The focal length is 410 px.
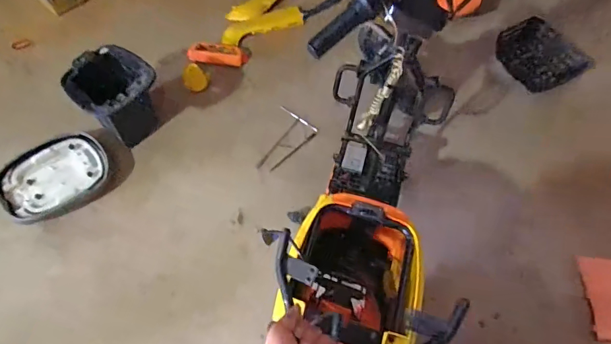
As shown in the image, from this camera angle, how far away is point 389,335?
0.786 metres

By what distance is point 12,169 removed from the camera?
4.255 feet

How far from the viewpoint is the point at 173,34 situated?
2.026 meters

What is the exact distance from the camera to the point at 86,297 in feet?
4.528

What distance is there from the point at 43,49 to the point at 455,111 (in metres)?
1.795

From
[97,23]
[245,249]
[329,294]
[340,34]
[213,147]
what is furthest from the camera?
[97,23]

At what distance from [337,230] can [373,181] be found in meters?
0.250

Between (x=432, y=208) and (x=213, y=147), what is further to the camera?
(x=432, y=208)

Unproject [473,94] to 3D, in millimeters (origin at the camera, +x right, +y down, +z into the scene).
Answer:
(695, -324, 1762)

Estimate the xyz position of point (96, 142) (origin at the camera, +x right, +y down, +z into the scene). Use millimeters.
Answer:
(-750, -106, 1402)

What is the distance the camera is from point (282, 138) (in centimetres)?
159.4

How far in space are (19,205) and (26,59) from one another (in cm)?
76.5

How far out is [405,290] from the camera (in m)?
0.875

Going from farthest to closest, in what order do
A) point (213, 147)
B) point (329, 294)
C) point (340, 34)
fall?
point (213, 147) → point (329, 294) → point (340, 34)

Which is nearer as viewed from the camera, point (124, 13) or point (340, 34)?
point (340, 34)

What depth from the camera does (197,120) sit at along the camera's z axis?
1.578 meters

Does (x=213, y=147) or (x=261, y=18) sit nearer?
(x=213, y=147)

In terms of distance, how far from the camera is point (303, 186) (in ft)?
4.923

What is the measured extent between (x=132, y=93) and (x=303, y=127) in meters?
0.657

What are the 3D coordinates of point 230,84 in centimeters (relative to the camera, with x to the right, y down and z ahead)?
(-31.1, -36.2, 165.2)

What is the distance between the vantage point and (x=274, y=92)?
1.634 metres

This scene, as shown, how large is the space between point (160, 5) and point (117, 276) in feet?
4.287

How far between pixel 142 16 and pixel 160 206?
1011mm
